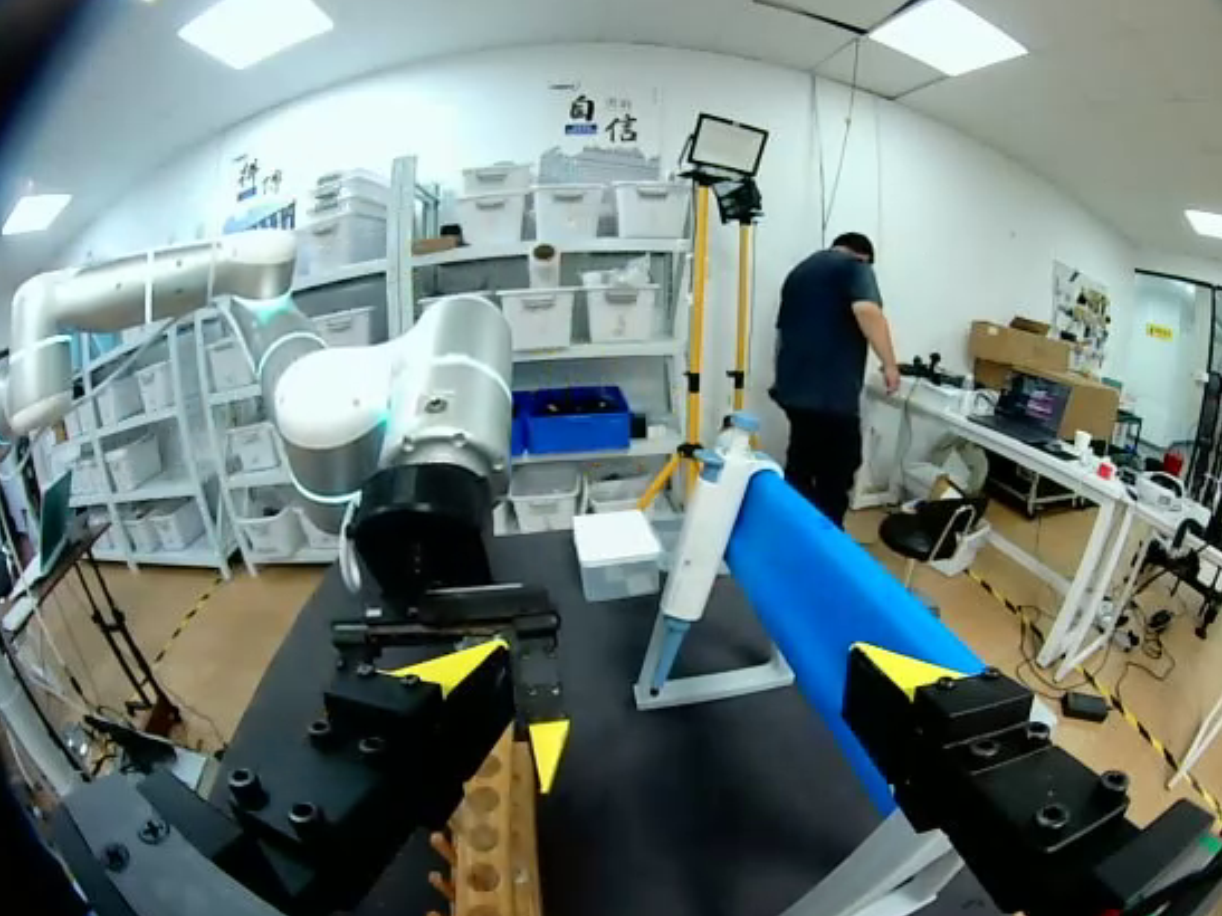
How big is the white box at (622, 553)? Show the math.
True span: about 10.5 cm
Edges: (579, 560), (661, 548)
Span in pixels = sqrt((661 - 579)^2 + (560 - 548)^2) = 83 px
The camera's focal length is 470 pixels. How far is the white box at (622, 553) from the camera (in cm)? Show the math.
Depth = focal length * true span / span in pixels = 470 * 10.5 / 83 = 59.5 cm
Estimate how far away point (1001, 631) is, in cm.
156.0
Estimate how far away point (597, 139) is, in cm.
185.1
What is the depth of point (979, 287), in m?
2.62
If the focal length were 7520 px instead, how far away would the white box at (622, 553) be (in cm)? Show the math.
Depth = focal length * true span / span in pixels = 7520 * 10.5 / 83 = 951.3 cm
